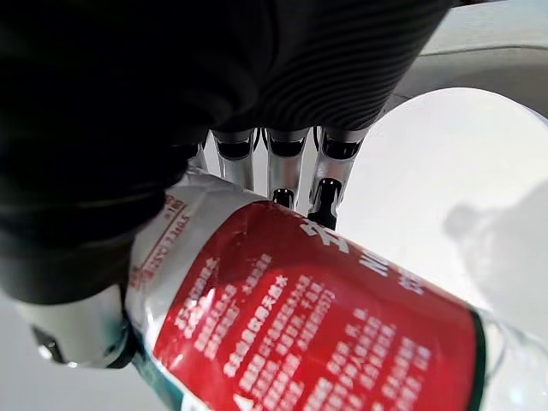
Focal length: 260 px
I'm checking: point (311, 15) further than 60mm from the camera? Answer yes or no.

no

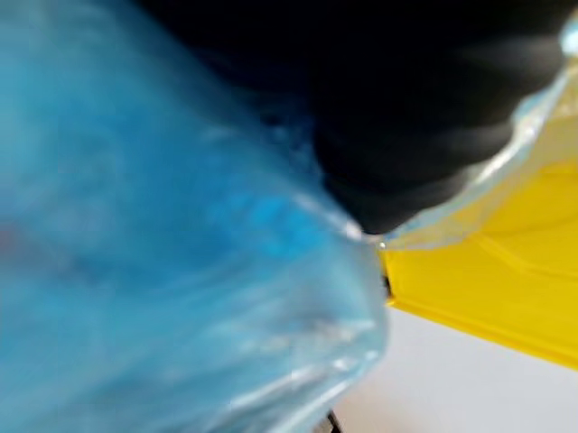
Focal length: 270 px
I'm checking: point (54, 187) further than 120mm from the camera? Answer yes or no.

no

